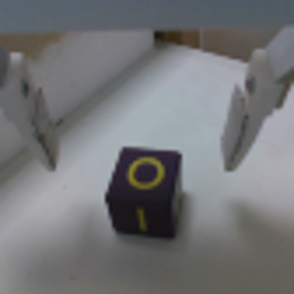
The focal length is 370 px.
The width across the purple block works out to 33 mm.
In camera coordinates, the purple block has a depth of 171 mm.
